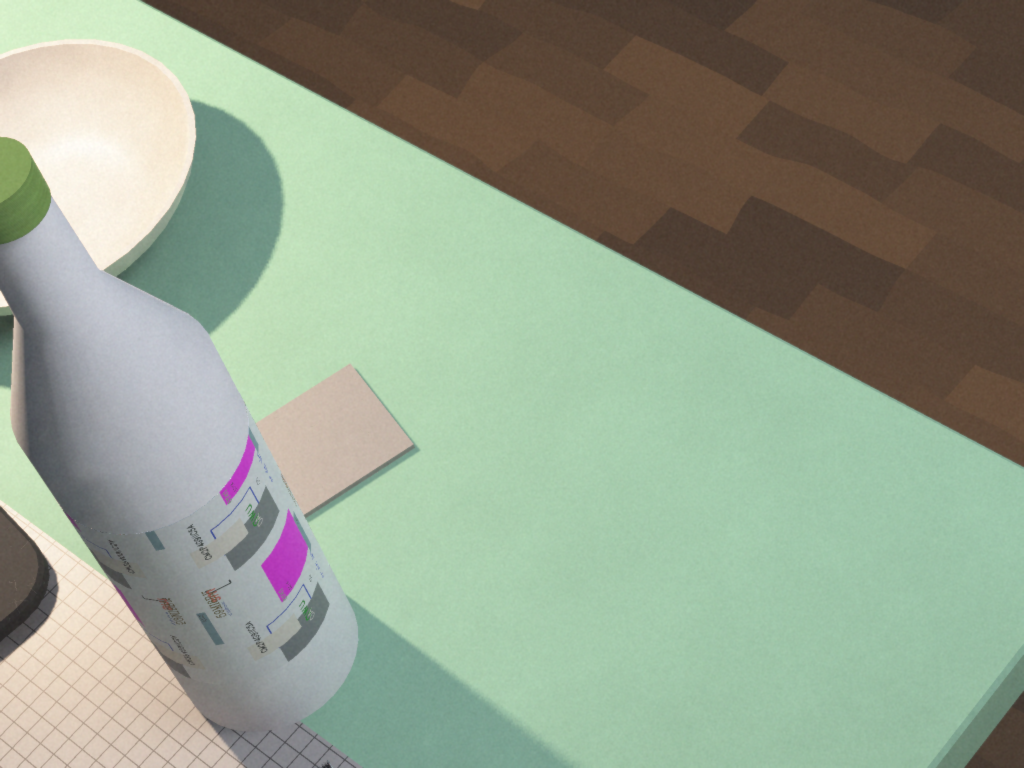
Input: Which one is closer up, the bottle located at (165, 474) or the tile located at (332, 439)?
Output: The bottle.
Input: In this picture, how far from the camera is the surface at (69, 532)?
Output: 40.4 inches.
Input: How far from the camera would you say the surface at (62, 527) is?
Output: 40.5 inches.
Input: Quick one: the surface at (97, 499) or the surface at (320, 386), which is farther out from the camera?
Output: The surface at (320, 386).
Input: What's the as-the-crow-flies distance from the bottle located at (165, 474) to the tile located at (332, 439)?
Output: 8.6 inches.
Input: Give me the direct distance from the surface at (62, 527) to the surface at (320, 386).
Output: 5.0 inches.
